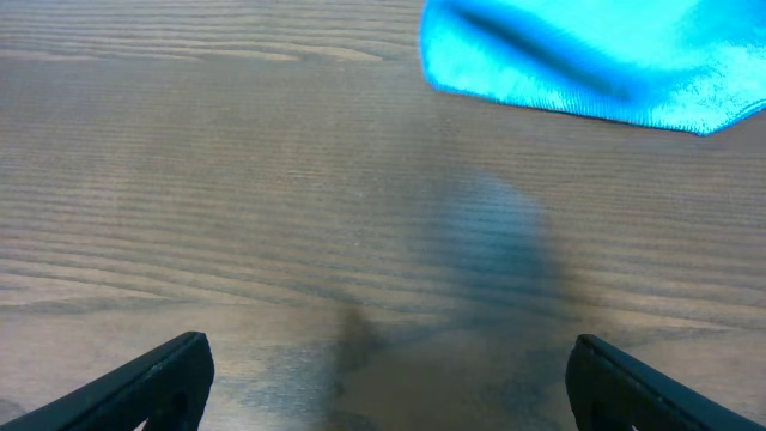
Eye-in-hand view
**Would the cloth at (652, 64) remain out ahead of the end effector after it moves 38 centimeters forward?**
No.

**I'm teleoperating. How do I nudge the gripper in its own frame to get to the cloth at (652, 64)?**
Right: 0.167 meters, up: 0.052 meters and forward: 0.187 meters.

